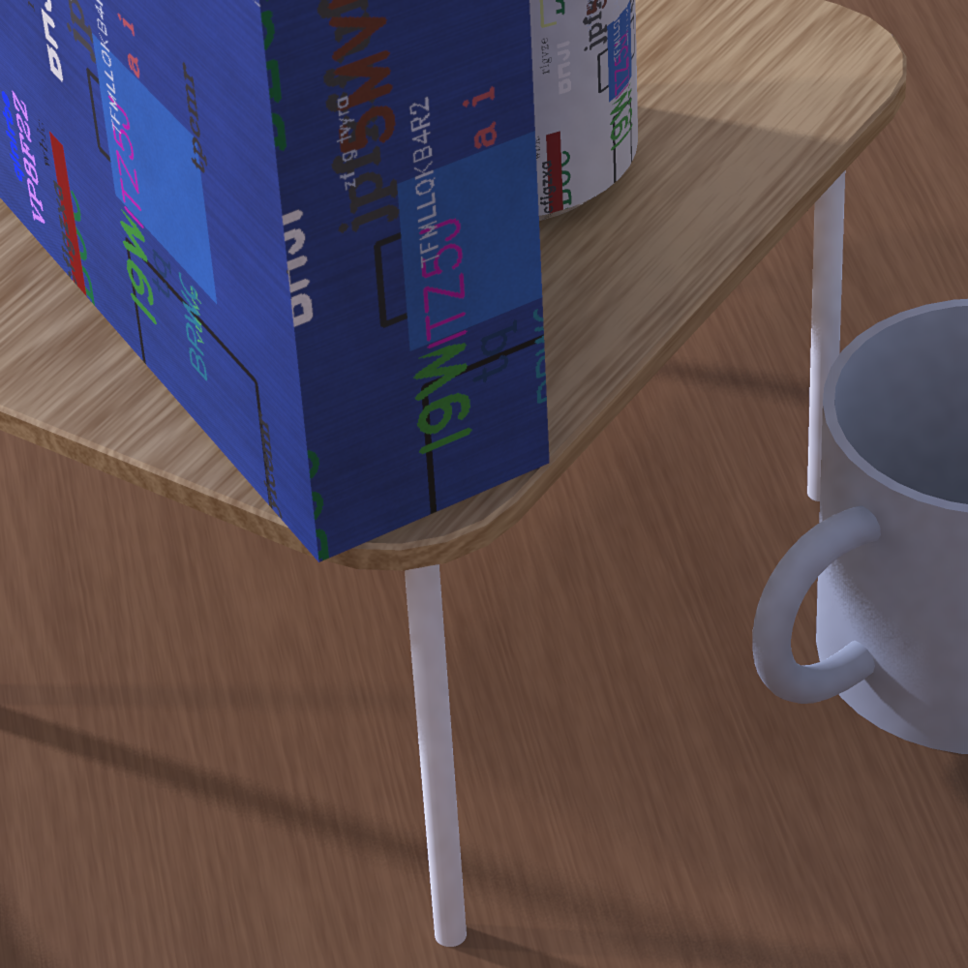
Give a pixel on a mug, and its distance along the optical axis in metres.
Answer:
(886, 537), 0.827 metres

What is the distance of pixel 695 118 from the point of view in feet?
2.72

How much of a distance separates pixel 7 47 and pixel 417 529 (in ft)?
0.51

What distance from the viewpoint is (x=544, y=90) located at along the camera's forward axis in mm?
768

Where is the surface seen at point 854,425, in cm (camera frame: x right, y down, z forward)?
(9.9, -1.6, 87.6)

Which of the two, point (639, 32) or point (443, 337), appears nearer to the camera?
point (443, 337)

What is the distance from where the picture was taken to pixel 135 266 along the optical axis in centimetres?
74.1

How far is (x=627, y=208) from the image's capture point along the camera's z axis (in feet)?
2.63

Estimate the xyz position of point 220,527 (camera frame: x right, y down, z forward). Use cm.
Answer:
(-7.6, 1.2, 94.5)

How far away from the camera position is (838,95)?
2.737ft

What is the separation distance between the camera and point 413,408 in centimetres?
69.6

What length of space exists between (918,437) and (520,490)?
0.21 meters

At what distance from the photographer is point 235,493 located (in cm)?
72.6

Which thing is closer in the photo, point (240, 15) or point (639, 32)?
point (240, 15)

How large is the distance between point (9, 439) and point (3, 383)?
22.2cm

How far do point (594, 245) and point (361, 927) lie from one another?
18.3 centimetres

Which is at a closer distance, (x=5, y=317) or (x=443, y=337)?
(x=443, y=337)

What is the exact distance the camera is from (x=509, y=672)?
0.89m
